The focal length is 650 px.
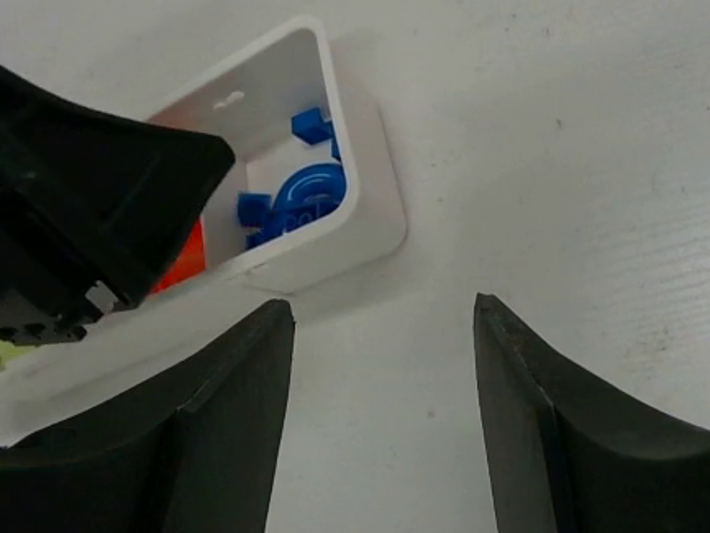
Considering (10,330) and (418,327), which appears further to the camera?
(418,327)

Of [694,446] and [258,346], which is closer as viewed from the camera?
[694,446]

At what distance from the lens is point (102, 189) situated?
212mm

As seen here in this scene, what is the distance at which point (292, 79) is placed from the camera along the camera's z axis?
29.3cm

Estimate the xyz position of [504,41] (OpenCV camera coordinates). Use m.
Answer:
(0.067, -0.101, 0.282)

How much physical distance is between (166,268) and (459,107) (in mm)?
149

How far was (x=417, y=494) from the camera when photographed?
0.261m

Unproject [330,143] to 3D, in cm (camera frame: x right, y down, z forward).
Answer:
(-1.2, -6.1, 32.0)

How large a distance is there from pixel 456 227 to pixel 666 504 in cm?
23.2

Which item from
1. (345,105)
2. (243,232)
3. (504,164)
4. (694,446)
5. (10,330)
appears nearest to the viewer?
(694,446)

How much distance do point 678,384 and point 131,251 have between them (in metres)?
0.188

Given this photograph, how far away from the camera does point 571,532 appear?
0.063 m

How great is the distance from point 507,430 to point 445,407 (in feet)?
0.540

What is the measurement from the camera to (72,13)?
0.479 m

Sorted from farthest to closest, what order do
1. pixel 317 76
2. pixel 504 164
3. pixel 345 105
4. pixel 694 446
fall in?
pixel 317 76
pixel 504 164
pixel 345 105
pixel 694 446

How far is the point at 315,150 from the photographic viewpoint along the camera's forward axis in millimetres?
324

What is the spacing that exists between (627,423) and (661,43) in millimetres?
219

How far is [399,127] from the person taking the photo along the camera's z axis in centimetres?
30.2

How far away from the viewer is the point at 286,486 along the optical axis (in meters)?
0.295

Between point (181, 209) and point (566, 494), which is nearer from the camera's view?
point (566, 494)

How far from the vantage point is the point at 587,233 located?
245 mm

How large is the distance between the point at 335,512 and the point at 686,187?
0.192 m

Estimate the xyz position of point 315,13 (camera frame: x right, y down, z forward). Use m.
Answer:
(-0.021, -0.137, 0.347)
